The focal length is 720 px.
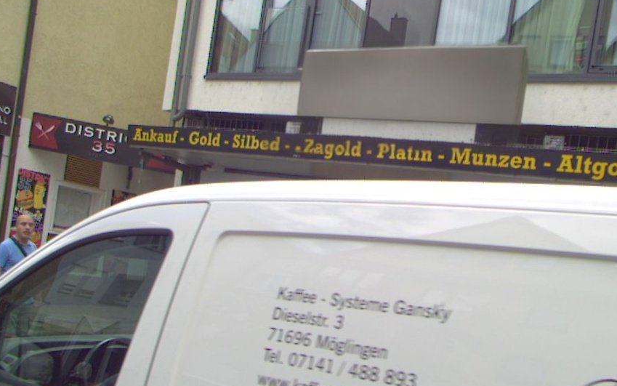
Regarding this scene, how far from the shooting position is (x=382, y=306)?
137cm

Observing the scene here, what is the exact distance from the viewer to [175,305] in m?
1.88

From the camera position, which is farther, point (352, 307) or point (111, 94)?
point (111, 94)

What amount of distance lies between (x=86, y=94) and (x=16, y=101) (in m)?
1.57

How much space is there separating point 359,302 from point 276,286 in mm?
379

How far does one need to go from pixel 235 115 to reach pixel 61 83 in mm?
3647

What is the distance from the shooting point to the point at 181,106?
12546mm

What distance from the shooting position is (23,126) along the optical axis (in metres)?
12.9

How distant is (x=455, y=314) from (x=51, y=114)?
12942 millimetres

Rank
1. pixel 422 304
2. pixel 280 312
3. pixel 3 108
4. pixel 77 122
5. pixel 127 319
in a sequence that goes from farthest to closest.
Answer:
pixel 77 122
pixel 3 108
pixel 127 319
pixel 280 312
pixel 422 304

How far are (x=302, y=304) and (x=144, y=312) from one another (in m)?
0.52

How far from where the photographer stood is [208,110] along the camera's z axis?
1221 centimetres

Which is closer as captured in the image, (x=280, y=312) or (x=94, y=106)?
(x=280, y=312)

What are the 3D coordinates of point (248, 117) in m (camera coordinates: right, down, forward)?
(-0.95, -1.13, 11.99)

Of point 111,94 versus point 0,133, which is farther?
point 111,94

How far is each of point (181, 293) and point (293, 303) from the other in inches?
14.1

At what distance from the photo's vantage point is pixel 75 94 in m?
13.7

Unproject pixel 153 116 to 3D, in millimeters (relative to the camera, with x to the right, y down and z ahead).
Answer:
(-3177, -1459, 15354)

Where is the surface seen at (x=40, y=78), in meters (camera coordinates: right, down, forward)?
(-4.65, -1.85, 13.13)

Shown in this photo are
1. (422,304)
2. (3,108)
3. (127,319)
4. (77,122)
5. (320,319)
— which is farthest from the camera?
(77,122)

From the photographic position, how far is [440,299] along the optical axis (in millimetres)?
1249

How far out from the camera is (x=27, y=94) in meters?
12.9

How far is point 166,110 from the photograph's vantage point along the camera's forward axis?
12.7 meters
